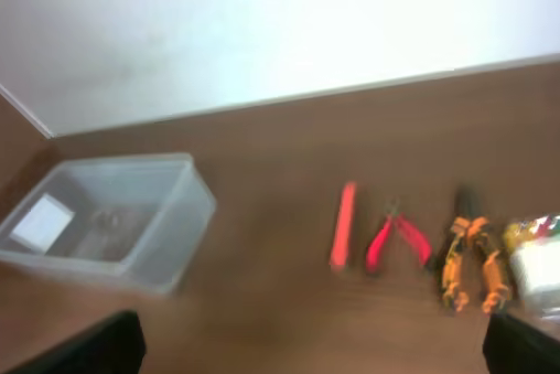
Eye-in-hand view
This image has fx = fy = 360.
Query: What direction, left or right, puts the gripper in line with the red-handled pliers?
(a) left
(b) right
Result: b
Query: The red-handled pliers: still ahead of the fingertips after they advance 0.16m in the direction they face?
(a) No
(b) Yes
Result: b
